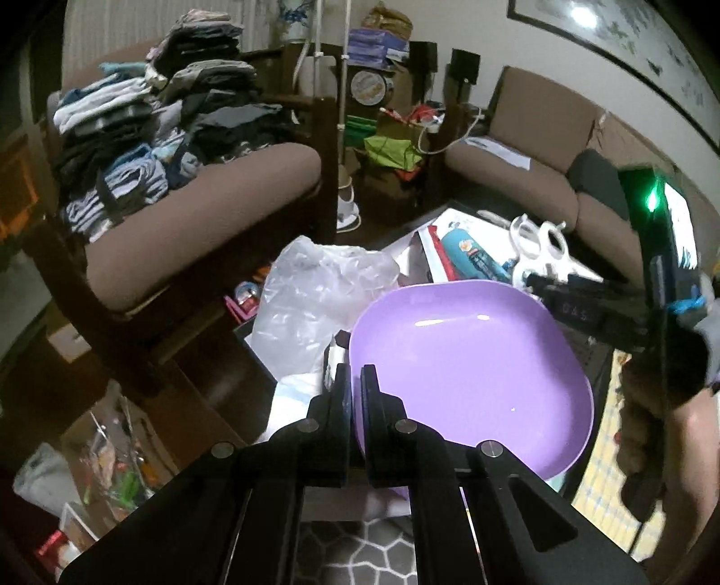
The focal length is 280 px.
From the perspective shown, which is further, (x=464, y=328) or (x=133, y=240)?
(x=133, y=240)

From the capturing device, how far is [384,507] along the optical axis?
115 mm

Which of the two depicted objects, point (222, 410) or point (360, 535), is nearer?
point (360, 535)

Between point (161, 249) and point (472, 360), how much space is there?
22.82 inches

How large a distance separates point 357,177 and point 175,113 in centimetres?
111.4

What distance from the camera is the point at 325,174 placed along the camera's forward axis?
2.662 ft

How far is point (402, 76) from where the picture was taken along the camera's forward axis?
124.7 centimetres

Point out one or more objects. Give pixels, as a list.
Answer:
- crumpled clear plastic bag (315,293)

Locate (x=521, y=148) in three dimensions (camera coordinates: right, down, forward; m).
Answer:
(0.917, -0.816, 1.143)

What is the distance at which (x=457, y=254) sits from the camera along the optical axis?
8.82 inches

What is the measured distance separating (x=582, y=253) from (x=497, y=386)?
3.557ft

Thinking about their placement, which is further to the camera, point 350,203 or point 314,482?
point 350,203

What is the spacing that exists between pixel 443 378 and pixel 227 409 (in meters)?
0.644

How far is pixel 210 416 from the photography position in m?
0.599

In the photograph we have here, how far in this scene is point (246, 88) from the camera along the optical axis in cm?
61.4

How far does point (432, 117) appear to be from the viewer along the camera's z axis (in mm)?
1098

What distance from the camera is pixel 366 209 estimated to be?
132.2 cm

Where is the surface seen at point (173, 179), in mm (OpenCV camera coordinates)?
(-427, -284, 516)
